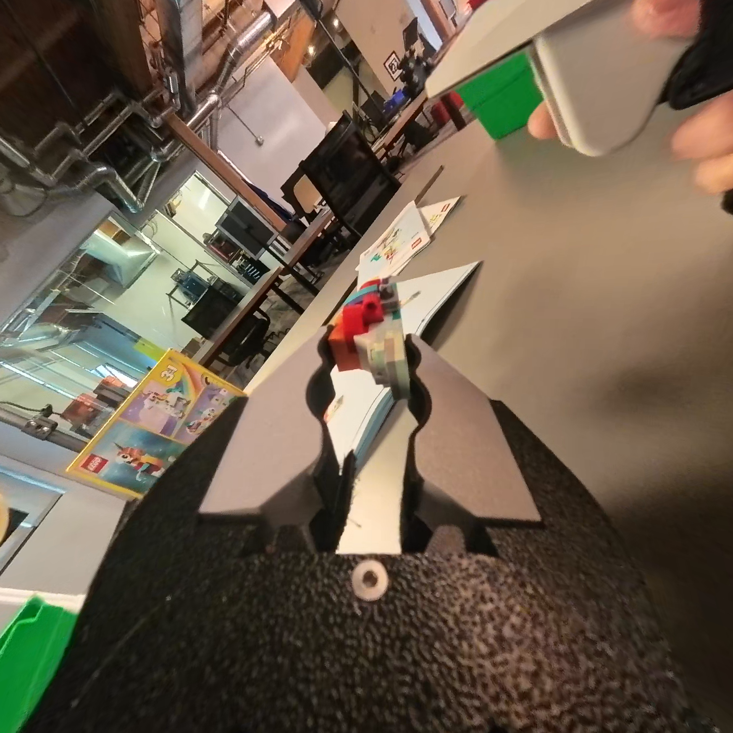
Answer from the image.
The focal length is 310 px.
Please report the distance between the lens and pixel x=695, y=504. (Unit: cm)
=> Close to 9.8cm.
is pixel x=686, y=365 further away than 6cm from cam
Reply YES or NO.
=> YES
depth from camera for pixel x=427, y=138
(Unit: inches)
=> I'd say 191.7in.
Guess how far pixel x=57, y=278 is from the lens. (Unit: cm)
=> Its depth is about 441.9cm.
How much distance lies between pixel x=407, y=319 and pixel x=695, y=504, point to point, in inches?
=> Just about 8.1in.
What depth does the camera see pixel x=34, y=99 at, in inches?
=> That's 120.7in.
